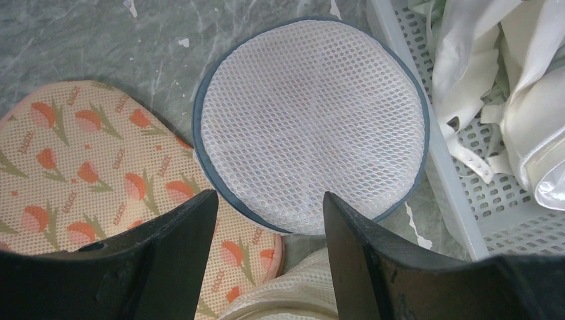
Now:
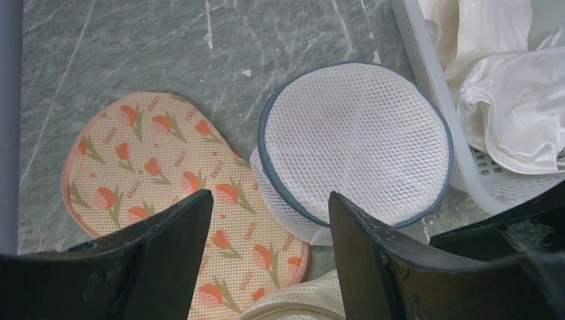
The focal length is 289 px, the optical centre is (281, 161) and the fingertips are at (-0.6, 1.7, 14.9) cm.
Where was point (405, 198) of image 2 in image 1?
[377, 188]
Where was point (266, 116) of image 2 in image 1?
[201, 104]
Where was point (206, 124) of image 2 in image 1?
[142, 113]
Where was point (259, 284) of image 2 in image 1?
[232, 283]
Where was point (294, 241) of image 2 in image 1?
[264, 232]
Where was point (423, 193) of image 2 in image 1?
[398, 178]
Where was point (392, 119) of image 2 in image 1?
[356, 87]
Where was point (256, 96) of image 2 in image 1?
[200, 70]
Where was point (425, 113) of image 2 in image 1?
[393, 76]
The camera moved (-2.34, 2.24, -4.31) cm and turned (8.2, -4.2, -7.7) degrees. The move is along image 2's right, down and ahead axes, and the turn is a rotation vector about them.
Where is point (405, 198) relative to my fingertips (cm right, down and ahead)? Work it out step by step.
In image 1: (377, 188)
Lens distortion: small
Corrected for the turn = (377, 188) rotated by (-8.2, 4.2, 7.7) degrees = (397, 247)
Disparity in y = 247 - 198 = 49 px
Pixels from centre = 247 - 161 = 86 px
Depth = (focal length * move down - pixels from centre * move ahead) / disparity = (289 * 2.24 - 86 * (-4.31)) / 49 = (647.36 - (-370.66)) / 49 = 1018.02 / 49 = 20.8 cm
Right of the camera = (x - centre x) * depth / focal length = (405 - 281) * 20.8 / 289 = 8.9 cm
Down from the camera = (y - centre y) * depth / focal length = (198 - 161) * 20.8 / 289 = 2.7 cm
Offset = (right, down, depth) - fingertips = (8.9, 2.7, 20.8) - (-0.6, 1.7, 14.9) = (9.5, 1.0, 5.9) cm
Would closing now pinch that exact spot? no
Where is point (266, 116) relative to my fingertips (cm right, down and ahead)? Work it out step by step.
In image 1: (201, 104)
Lens distortion: small
Corrected for the turn = (201, 104) rotated by (-8.2, 4.2, 7.7) degrees = (230, 138)
Disparity in x = 230 - 266 = -36 px
Pixels from centre = 230 - 281 = -51 px
Depth = (focal length * move right - pixels from centre * move ahead) / disparity = (289 * (-2.34) - (-51) * (-4.31)) / (-36) = (-676.26 - 219.81) / (-36) = -896.07 / (-36) = 24.9 cm
Right of the camera = (x - centre x) * depth / focal length = (266 - 281) * 24.9 / 289 = -1.3 cm
Down from the camera = (y - centre y) * depth / focal length = (116 - 161) * 24.9 / 289 = -3.9 cm
Offset = (right, down, depth) - fingertips = (-1.3, -3.9, 24.9) - (-0.6, 1.7, 14.9) = (-0.7, -5.6, 10.0) cm
Would closing now pinch that exact spot? no
